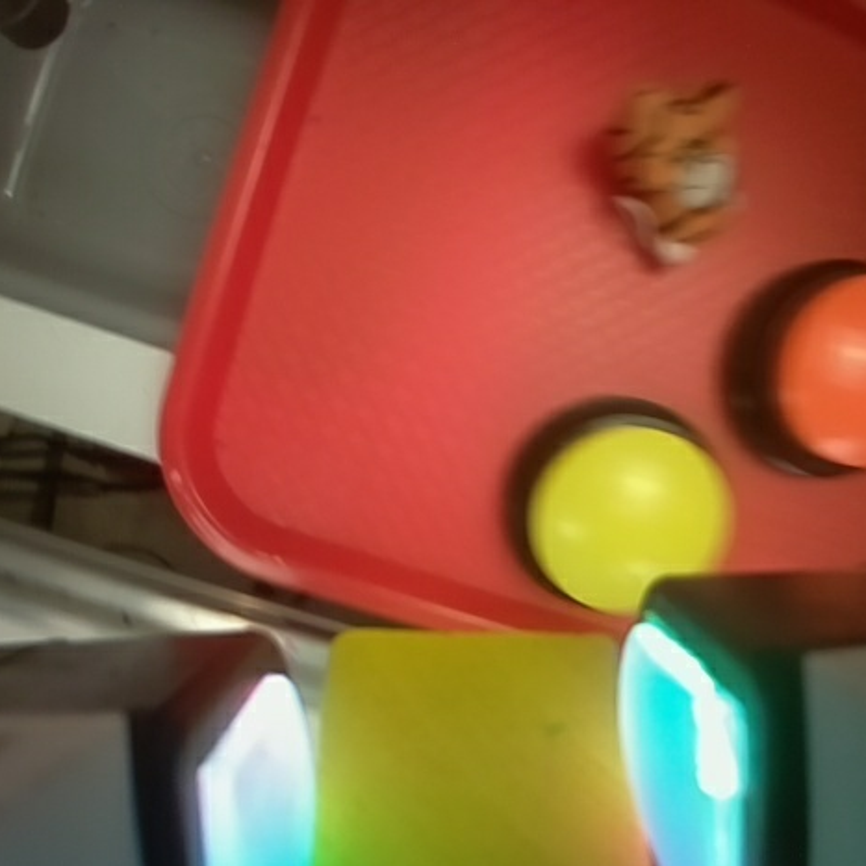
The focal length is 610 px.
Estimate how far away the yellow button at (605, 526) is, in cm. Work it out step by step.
Actual size: about 7.3 cm
Endpoints: (538, 566), (712, 463)
Apparent size = sqrt((712 - 538)^2 + (566 - 463)^2) = 202 px
Depth = focal length * actual size / apparent size = 610 * 7.3 / 202 = 22.0 cm
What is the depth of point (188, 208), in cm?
23.7
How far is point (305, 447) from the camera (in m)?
0.242
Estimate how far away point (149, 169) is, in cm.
23.7
